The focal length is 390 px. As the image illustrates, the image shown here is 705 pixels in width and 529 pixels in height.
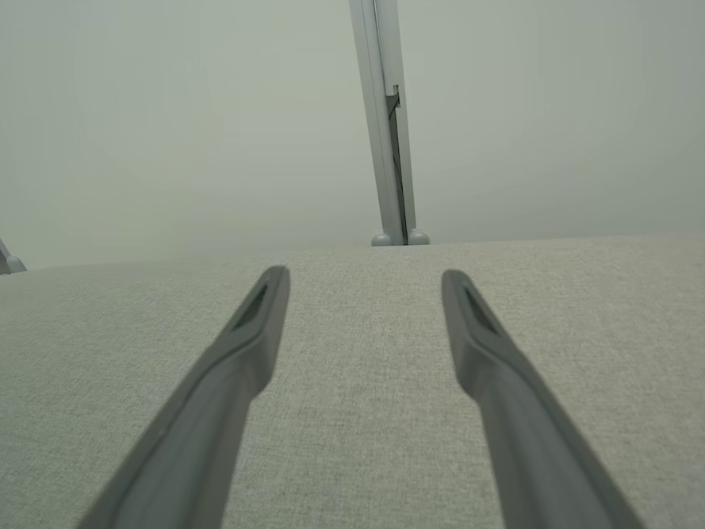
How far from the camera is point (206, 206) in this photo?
0.79 m

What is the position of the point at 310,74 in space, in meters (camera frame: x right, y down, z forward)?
(-0.067, -0.302, 0.617)

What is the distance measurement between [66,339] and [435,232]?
21.92 inches

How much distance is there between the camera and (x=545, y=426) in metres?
0.06

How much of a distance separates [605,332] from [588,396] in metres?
0.06

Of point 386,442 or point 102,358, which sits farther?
point 102,358

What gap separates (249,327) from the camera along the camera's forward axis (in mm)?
84

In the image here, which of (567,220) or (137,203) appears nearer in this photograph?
(567,220)

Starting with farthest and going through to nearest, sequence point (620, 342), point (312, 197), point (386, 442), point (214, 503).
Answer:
point (312, 197), point (620, 342), point (386, 442), point (214, 503)

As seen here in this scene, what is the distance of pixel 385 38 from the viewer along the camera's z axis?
570mm

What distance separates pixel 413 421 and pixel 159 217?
0.77 meters

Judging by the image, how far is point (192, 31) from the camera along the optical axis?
0.62m

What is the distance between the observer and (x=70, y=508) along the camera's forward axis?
0.697ft

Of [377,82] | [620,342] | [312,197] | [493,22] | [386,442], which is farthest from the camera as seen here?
[312,197]

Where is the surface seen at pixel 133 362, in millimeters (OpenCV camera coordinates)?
(-172, 77, 313)

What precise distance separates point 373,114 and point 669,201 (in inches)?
19.27

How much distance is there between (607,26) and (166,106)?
0.71 metres

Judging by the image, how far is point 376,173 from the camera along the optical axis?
67.6 cm

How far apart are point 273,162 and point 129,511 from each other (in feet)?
2.29

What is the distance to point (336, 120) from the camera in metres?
0.64

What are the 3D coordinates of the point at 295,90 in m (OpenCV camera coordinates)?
(-0.093, -0.284, 0.635)

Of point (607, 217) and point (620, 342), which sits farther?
point (607, 217)

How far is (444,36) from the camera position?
0.55m
